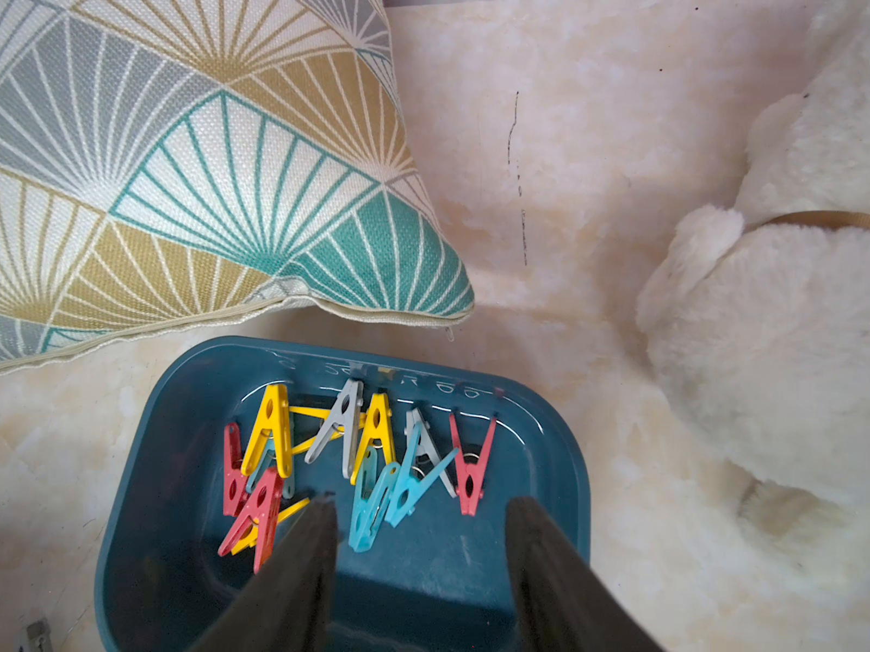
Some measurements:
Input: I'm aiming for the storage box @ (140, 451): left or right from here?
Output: Looks like left.
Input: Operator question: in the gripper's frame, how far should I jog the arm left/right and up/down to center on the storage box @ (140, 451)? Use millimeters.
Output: It's 160 mm to the left and 68 mm down in the gripper's frame.
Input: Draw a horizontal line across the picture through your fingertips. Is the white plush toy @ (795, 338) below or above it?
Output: The white plush toy @ (795, 338) appears above the fingertips in the picture.
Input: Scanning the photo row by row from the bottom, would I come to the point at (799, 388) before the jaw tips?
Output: No.
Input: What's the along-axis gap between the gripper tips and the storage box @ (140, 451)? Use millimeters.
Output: 92 mm ahead.
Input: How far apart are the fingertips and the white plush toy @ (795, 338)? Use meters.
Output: About 0.163 m.
